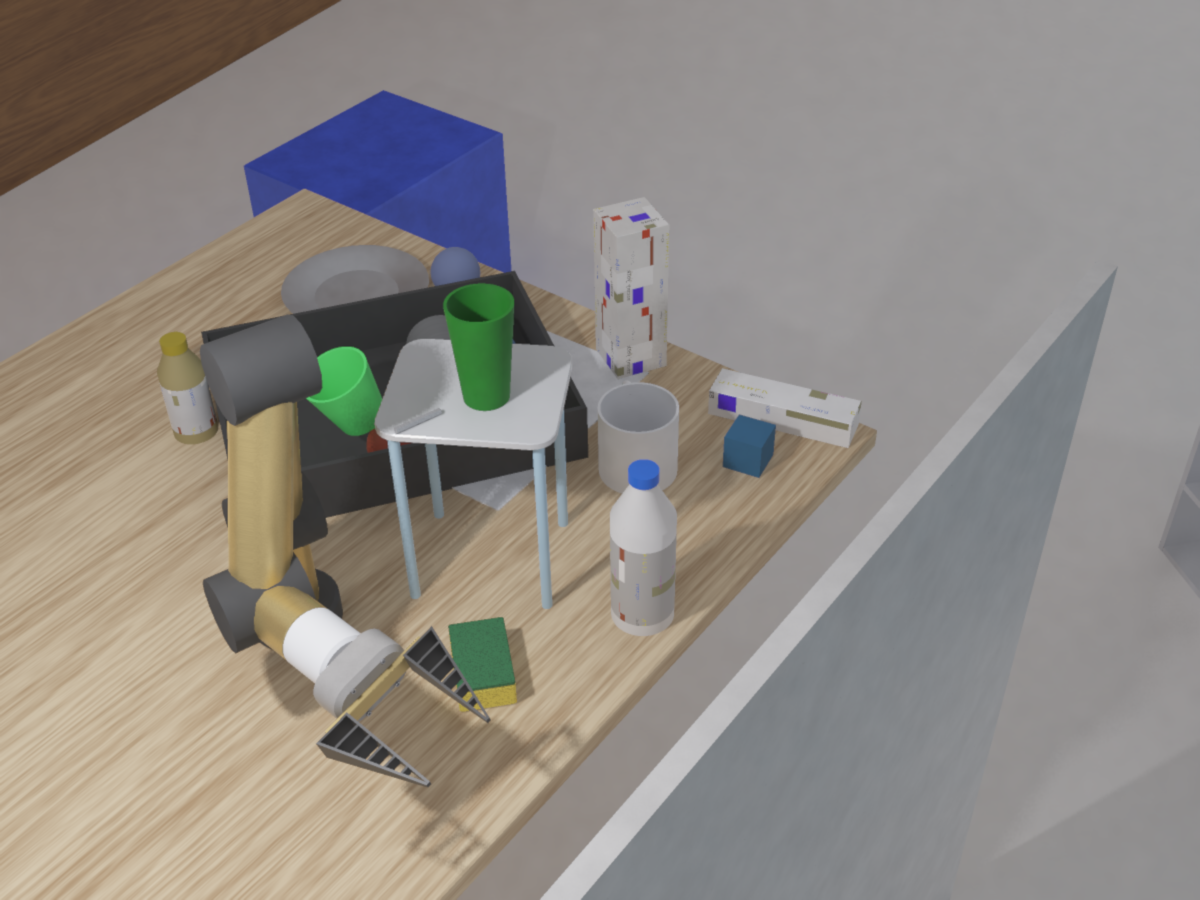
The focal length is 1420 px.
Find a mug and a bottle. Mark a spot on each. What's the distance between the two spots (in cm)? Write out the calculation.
Mug: at (630, 446), depth ≈ 156.1 cm
Bottle: at (185, 391), depth ≈ 163.7 cm
Difference across the image ≈ 51.7 cm
Depth difference = 163.7 − 156.1 = 7.6 cm
Straight-line distance = √(difference across the image² + depth difference²) = √(51.7² + 7.6²) = 52.3 cm
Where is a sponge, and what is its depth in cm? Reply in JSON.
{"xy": [484, 661], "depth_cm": 137.8}
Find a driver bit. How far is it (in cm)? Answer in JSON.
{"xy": [417, 421], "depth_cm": 133.8}
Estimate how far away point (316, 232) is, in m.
2.05
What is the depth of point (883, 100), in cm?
409.2
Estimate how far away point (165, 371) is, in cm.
162.6
